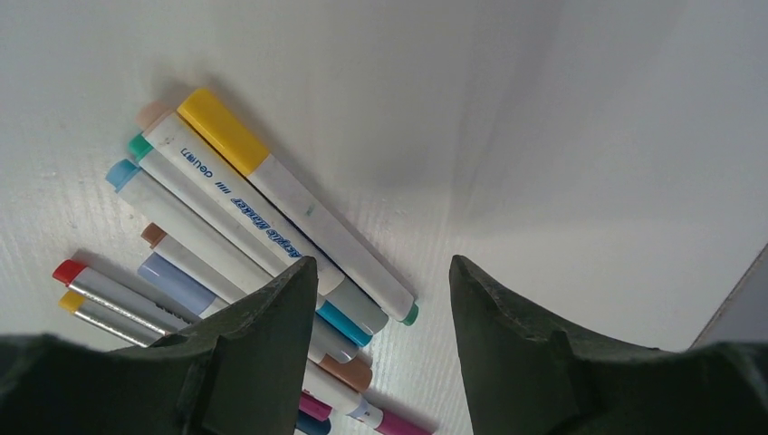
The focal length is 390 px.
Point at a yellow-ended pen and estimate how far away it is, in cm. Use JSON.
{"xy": [204, 112], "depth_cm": 12.6}
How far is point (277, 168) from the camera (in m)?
0.139
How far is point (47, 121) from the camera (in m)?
0.136
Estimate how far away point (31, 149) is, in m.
0.141
